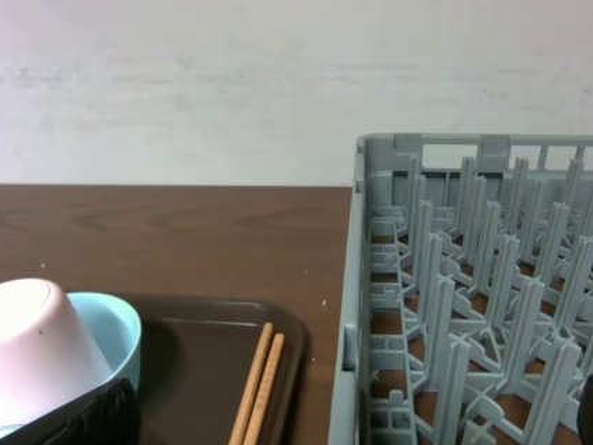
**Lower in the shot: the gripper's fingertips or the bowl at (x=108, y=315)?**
the gripper's fingertips

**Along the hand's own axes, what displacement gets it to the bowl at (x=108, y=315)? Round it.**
0.17 m to the left, then 0.10 m down, then 0.19 m forward

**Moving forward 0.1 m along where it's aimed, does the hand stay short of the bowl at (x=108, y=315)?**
yes

